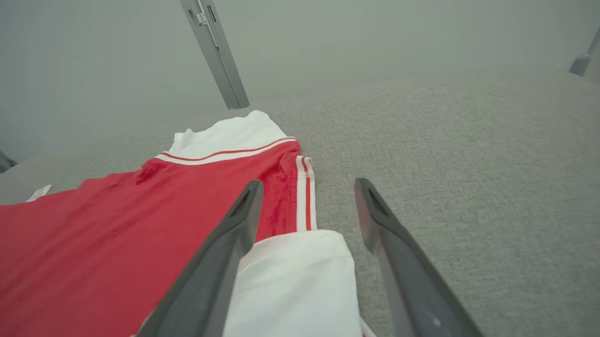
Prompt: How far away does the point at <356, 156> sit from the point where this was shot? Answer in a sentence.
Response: The distance between the lens and the point at <356, 156> is 0.225 meters.

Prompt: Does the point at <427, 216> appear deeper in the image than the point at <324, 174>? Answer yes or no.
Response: no

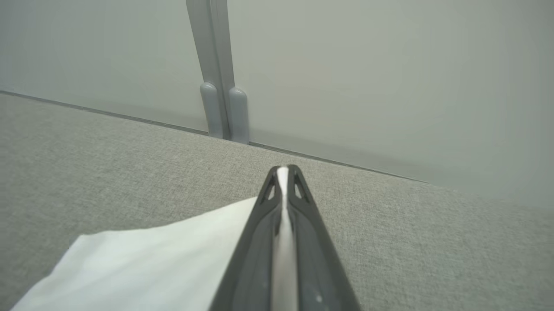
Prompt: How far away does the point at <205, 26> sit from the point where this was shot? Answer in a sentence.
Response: The distance between the lens and the point at <205, 26> is 0.362 meters.

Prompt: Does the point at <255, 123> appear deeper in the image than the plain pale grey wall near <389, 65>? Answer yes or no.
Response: yes

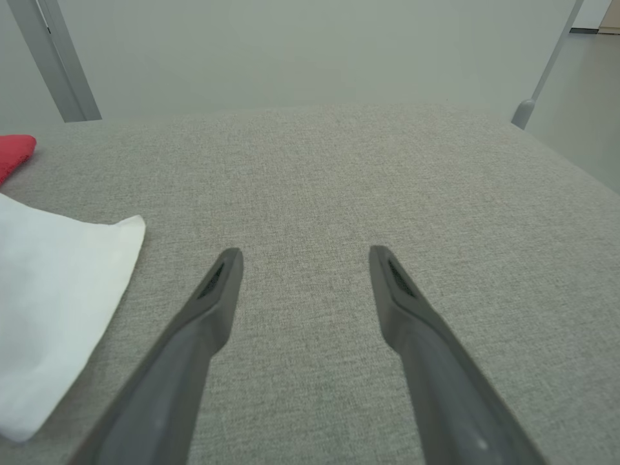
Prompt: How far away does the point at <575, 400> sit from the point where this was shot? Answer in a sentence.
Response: The distance between the lens and the point at <575, 400> is 0.145 meters.

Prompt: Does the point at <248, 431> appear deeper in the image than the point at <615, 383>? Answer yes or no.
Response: no

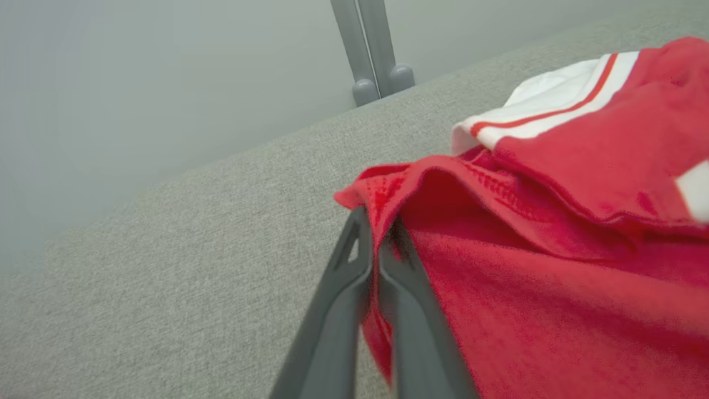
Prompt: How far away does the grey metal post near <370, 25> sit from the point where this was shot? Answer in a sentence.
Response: The distance between the lens and the grey metal post near <370, 25> is 0.508 meters.

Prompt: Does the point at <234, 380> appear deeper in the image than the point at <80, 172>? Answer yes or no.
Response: no

